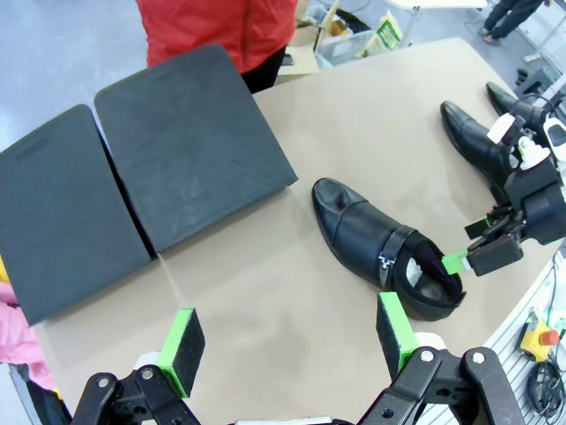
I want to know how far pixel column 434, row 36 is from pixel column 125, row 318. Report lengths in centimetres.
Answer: 289.9 cm or so.
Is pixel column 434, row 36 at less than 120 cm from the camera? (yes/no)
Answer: no
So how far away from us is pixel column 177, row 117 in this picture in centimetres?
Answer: Roughly 41.7 cm.
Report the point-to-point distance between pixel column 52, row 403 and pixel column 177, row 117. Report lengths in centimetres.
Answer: The distance is about 89.5 cm.
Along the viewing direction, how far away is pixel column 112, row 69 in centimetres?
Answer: Depth: 168.5 cm.
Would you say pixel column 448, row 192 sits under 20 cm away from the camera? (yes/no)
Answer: no
